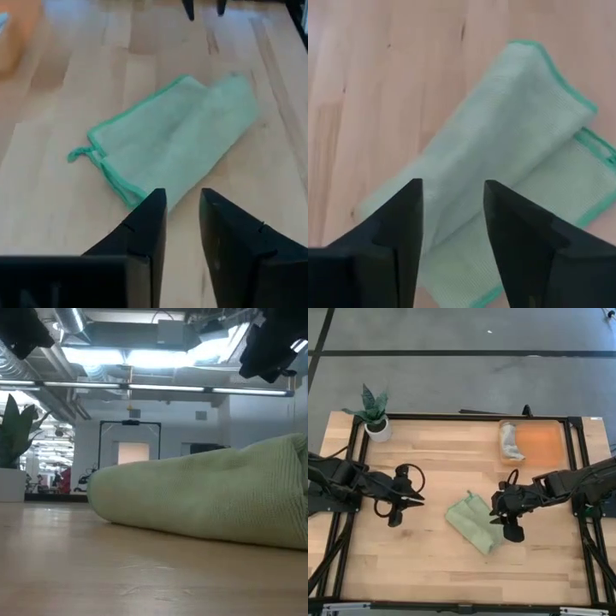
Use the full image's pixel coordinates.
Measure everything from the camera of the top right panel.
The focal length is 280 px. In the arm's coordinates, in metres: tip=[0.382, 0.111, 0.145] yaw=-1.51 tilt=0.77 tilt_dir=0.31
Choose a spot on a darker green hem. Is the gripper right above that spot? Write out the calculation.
Darker green hem: at (607, 206)
Spot straight below the gripper: (478, 238)
Offset right in the picture ~ 0.108 m
Offset up in the picture ~ 0.024 m
Picture right, in the arm's axes = (cos(yaw), sin(yaw)) = (cos(-1.51), sin(-1.51)) = (0.061, -0.998)
Picture up, in the arm's axes = (-sin(yaw), cos(yaw)) = (0.998, 0.061)
Move = offset right * picture right + offset up * picture up = 0.108 * (0.061, -0.998) + 0.024 * (0.998, 0.061) = (0.031, -0.106) m
Target = tip + move = (0.382, 0.111) + (0.031, -0.106) = (0.413, 0.005) m
Length of the move = sqrt(0.031**2 + (-0.106)**2) = 0.110 m
Lined up (within 0.02 m)? 0.110 >= 0.02, so no
